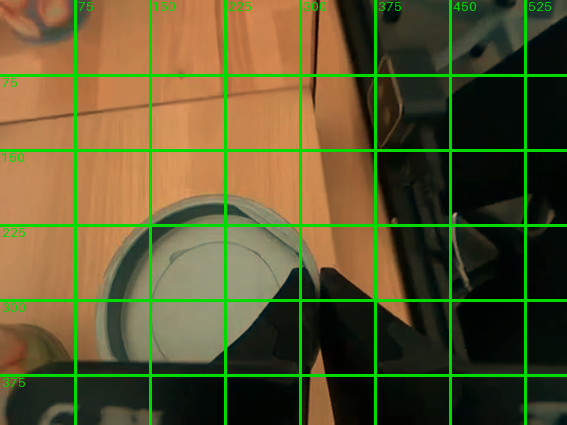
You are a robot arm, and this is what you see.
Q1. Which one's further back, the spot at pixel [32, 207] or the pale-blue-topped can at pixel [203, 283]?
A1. the spot at pixel [32, 207]

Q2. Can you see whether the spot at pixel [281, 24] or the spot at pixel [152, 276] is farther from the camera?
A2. the spot at pixel [281, 24]

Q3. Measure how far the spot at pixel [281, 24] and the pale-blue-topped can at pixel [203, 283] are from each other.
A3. ~254 mm

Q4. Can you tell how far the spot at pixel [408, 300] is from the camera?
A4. ~229 mm

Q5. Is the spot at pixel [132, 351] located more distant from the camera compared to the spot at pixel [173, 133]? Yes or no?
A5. no

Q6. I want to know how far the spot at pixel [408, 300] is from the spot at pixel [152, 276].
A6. ~164 mm

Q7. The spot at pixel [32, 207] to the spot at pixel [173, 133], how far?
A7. ~86 mm

